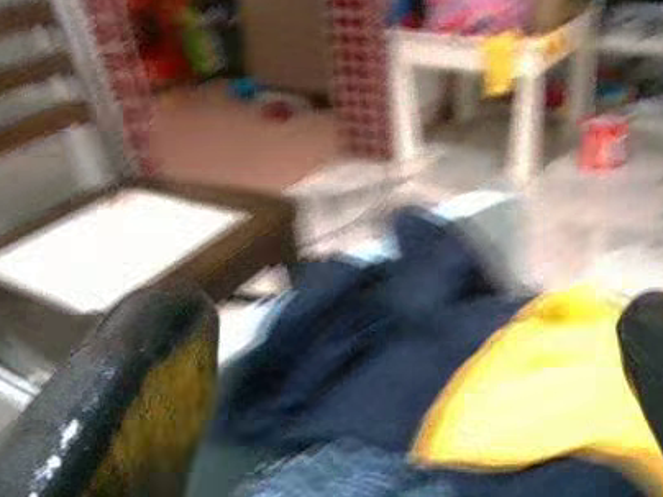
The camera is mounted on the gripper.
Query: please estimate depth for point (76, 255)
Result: Close to 0.976 m.
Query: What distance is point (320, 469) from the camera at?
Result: I'd estimate 0.286 m.
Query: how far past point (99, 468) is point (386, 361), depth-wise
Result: 0.321 m more distance.
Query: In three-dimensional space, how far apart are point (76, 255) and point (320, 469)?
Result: 0.779 m or so.
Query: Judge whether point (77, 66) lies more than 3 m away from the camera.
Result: Nope.
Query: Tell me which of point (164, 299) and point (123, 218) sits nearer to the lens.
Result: Should be point (164, 299).
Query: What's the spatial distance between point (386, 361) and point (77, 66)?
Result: Around 0.947 m.
